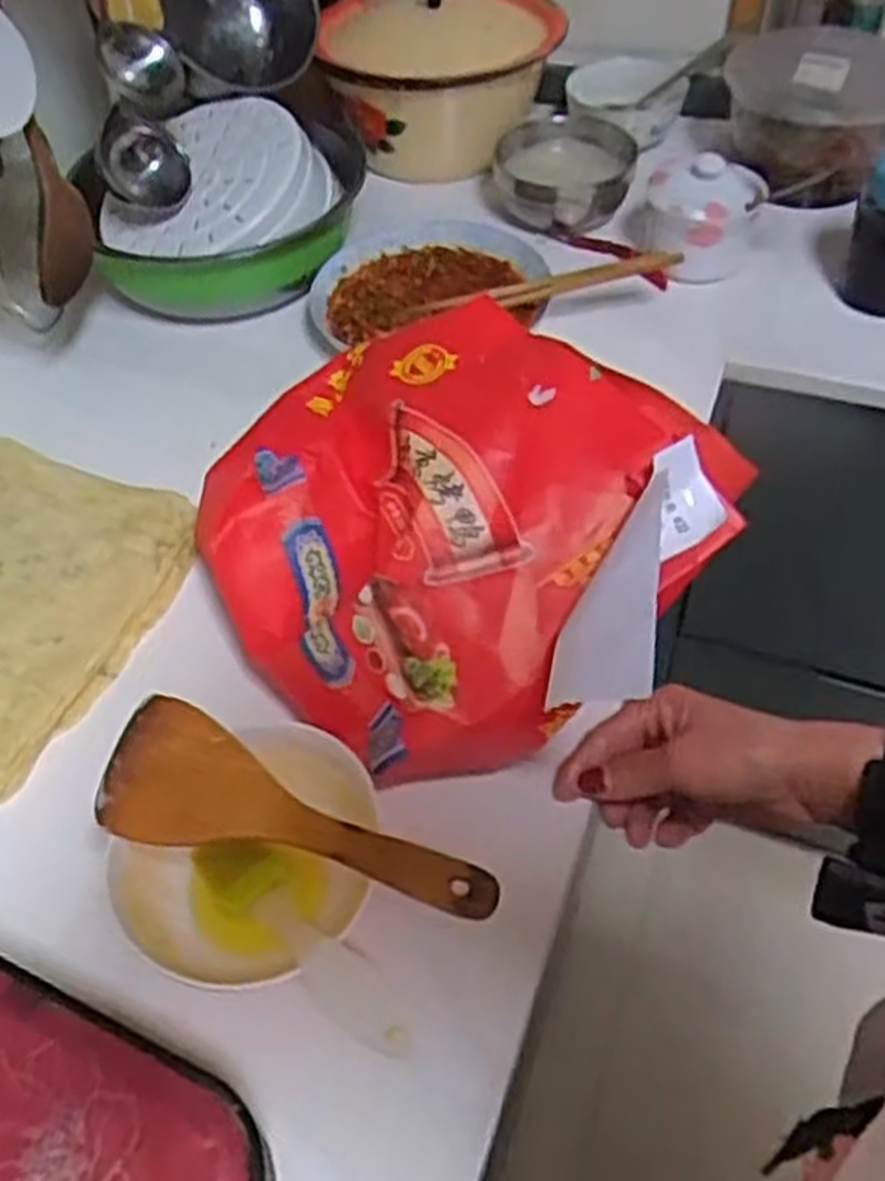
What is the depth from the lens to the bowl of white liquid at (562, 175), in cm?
98.2
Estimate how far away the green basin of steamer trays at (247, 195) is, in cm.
92.9
